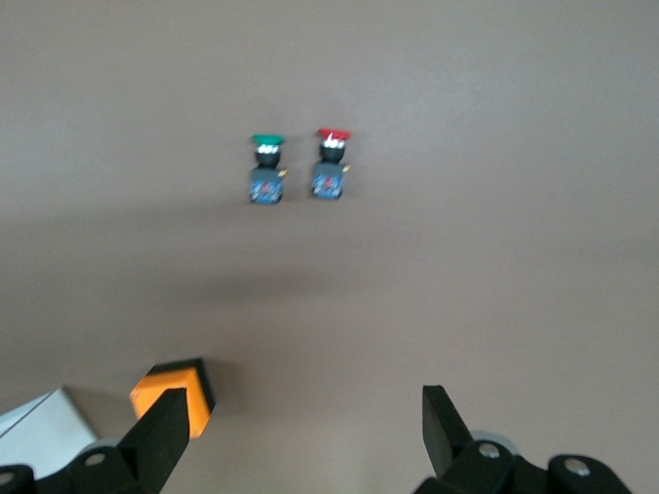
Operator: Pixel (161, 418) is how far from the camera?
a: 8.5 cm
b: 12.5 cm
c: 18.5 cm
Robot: b: 12.5 cm
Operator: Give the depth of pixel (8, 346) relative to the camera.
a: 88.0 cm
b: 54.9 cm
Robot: b: 54.9 cm
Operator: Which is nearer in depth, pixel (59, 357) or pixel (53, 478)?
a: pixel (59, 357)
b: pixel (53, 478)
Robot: b: pixel (53, 478)
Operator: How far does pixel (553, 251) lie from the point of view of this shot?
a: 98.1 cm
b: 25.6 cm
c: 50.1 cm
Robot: c: 50.1 cm
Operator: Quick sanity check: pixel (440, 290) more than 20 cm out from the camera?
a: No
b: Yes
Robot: b: Yes
